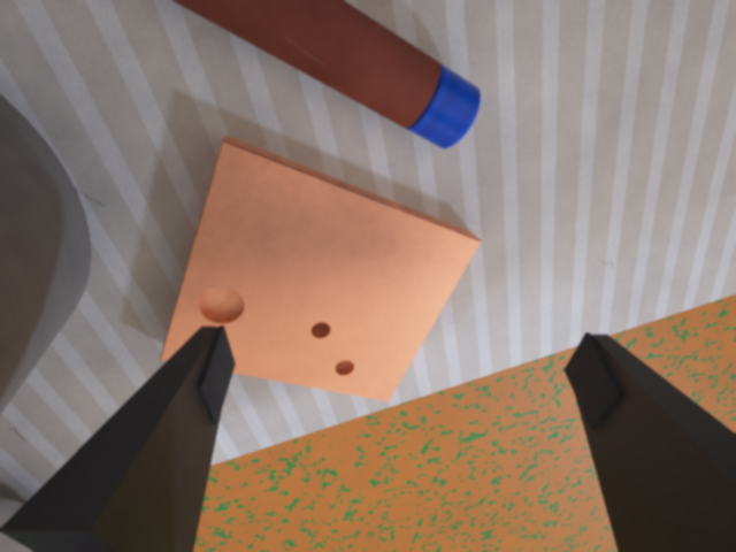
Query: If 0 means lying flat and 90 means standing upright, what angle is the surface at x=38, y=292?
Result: 88°.
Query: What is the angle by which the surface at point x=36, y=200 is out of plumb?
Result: 2°.
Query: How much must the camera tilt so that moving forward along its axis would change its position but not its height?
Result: 60°.
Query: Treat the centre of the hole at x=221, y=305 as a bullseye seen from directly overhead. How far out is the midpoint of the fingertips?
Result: 4.9 cm.
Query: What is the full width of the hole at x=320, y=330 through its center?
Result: 0.7 cm.
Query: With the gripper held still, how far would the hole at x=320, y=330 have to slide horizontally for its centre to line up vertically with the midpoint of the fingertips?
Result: 2.6 cm.
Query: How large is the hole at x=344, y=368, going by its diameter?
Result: 0.7 cm.
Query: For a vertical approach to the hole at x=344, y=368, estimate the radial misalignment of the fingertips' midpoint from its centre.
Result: 3.8 cm.
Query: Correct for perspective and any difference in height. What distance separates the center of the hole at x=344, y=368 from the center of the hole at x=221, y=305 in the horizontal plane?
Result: 5.1 cm.
